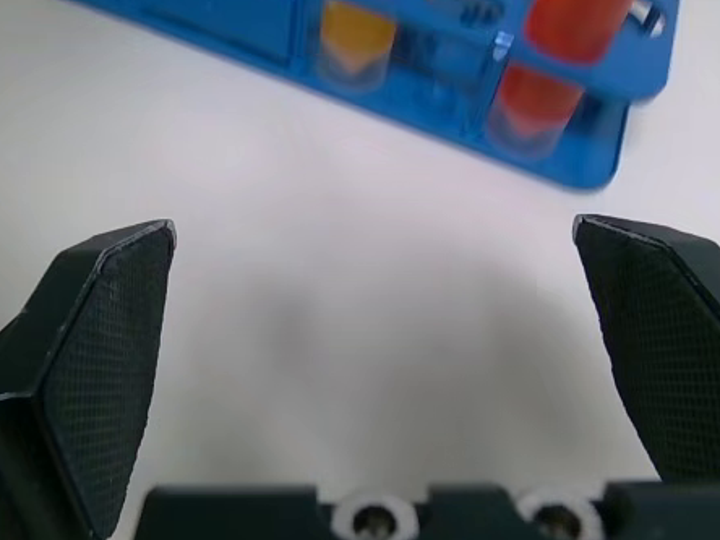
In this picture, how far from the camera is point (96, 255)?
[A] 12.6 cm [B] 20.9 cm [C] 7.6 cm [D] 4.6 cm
C

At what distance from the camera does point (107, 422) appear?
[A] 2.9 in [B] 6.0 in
A

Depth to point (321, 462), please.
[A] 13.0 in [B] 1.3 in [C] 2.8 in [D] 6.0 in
D

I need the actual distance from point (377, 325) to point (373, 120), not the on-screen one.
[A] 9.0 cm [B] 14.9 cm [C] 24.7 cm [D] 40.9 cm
A

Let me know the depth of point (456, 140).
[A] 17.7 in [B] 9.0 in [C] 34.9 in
B

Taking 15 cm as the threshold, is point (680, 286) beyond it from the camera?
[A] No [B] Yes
A

